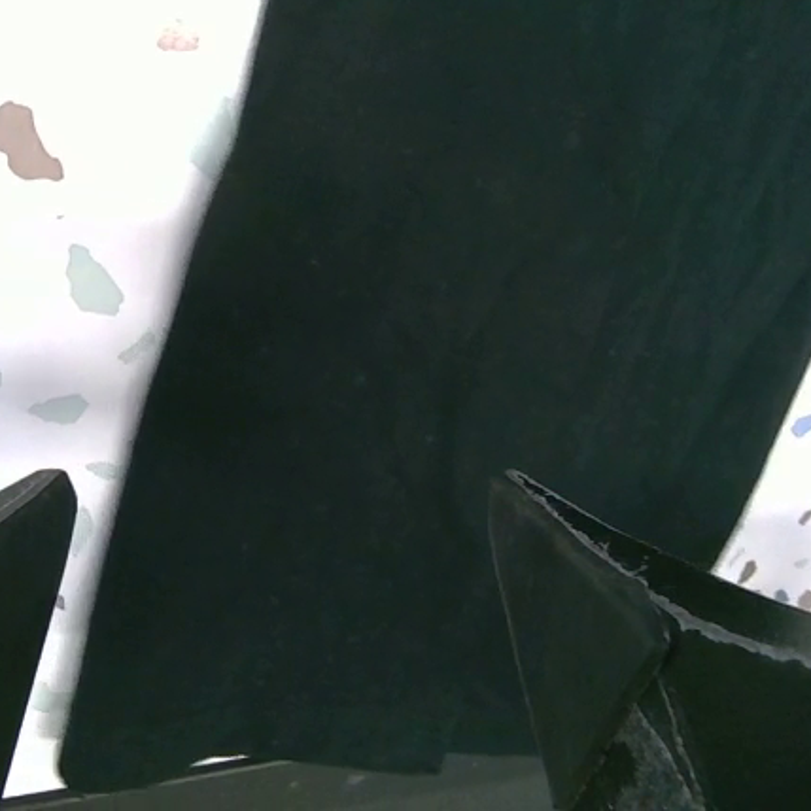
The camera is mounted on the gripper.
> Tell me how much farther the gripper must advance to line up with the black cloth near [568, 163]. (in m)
0.107 metres.
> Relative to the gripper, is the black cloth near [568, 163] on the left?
No.
